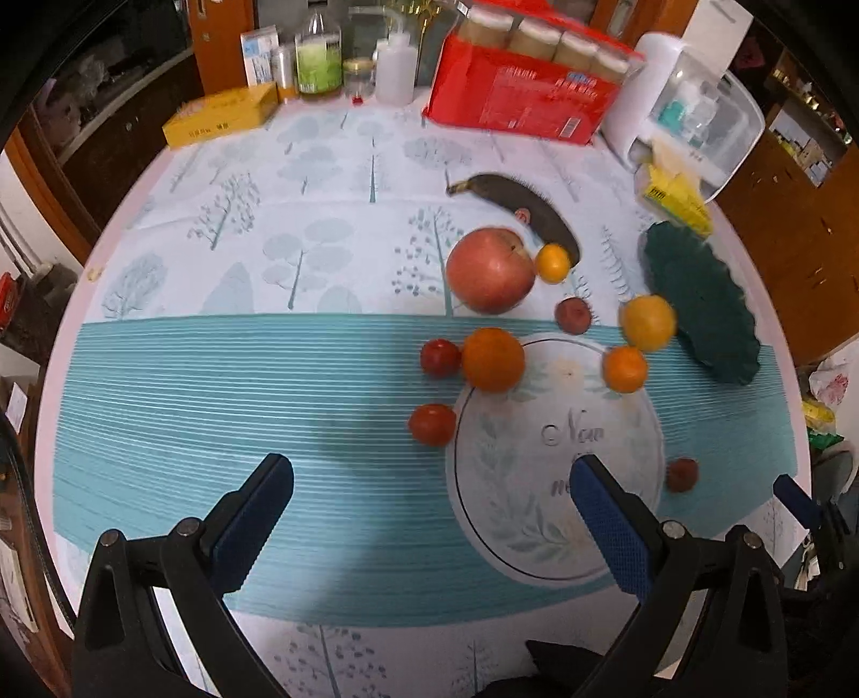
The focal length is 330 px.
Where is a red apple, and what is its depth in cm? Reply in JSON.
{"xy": [490, 270], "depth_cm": 21.8}
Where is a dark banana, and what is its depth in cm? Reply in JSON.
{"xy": [524, 212], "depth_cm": 29.6}
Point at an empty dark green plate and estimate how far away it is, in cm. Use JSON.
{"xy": [704, 301], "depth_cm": 31.4}
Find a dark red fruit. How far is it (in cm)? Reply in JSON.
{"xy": [682, 474], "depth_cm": 20.8}
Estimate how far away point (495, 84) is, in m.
0.303
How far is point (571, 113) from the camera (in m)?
0.350
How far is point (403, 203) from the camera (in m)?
0.302
